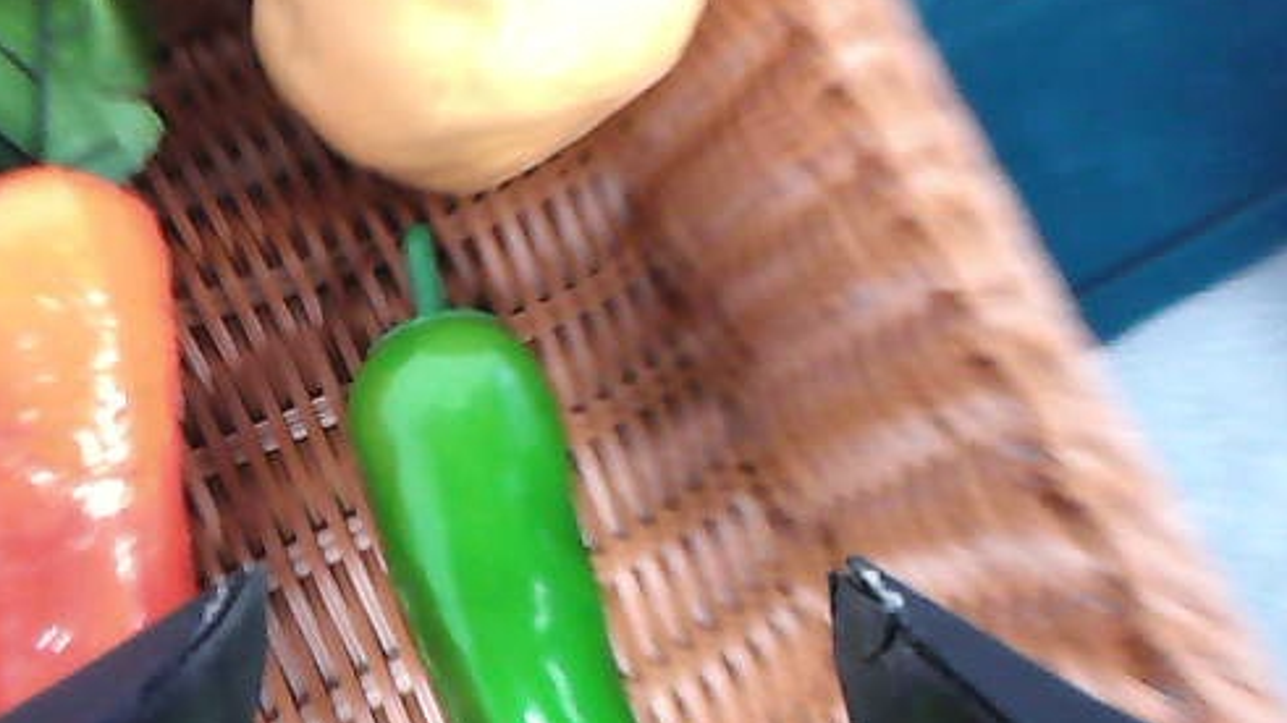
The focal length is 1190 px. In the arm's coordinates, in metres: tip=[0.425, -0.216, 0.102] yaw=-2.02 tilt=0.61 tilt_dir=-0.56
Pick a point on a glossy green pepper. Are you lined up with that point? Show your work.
Glossy green pepper: at (499, 624)
Going straight down, the gripper lands at: (531, 618)
Offset right in the picture ≈ -0.004 m
Offset up in the picture ≈ 0.000 m
Picture right, in the arm's axes = (cos(yaw), sin(yaw)) = (cos(-2.02), sin(-2.02)) = (-0.434, -0.901)
Picture up, in the arm's axes = (-sin(yaw), cos(yaw)) = (0.901, -0.434)
Move = offset right × picture right + offset up × picture up = -0.004 × (-0.434, -0.901) + 0.000 × (0.901, -0.434) = (0.002, 0.004) m
Goal = tip + move = (0.425, -0.216) + (0.002, 0.004) = (0.427, -0.212) m
Length of the move = √(0.002² + 0.004²) = 0.004 m
Lined up (within 0.02 m)? 0.004 < 0.02, so yes
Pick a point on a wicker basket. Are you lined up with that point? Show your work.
Wicker basket: at (850, 310)
Going straight down, the gripper lands at: (531, 618)
Offset right in the picture ≈ 0.051 m
Offset up in the picture ≈ 0.048 m
Picture right, in the arm's axes = (cos(yaw), sin(yaw)) = (cos(-2.02), sin(-2.02)) = (-0.434, -0.901)
Picture up, in the arm's axes = (-sin(yaw), cos(yaw)) = (0.901, -0.434)
Move = offset right × picture right + offset up × picture up = 0.051 × (-0.434, -0.901) + 0.048 × (0.901, -0.434) = (0.021, -0.067) m
Goal = tip + move = (0.425, -0.216) + (0.021, -0.067) = (0.446, -0.283) m
Length of the move = √(0.021² + (-0.067)²) = 0.070 m
Lined up (within 0.02 m)? 0.070 ≥ 0.02, so no
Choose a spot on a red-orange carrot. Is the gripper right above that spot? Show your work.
Red-orange carrot: at (40, 389)
Going straight down, the gripper lands at: (531, 618)
Offset right in the picture ≈ -0.071 m
Offset up in the picture ≈ 0.034 m
Picture right, in the arm's axes = (cos(yaw), sin(yaw)) = (cos(-2.02), sin(-2.02)) = (-0.434, -0.901)
Picture up, in the arm's axes = (-sin(yaw), cos(yaw)) = (0.901, -0.434)
Move = offset right × picture right + offset up × picture up = -0.071 × (-0.434, -0.901) + 0.034 × (0.901, -0.434) = (0.061, 0.049) m
Goal = tip + move = (0.425, -0.216) + (0.061, 0.049) = (0.486, -0.167) m
Length of the move = √(0.061² + 0.049²) = 0.078 m
Lined up (within 0.02 m)? 0.078 ≥ 0.02, so no
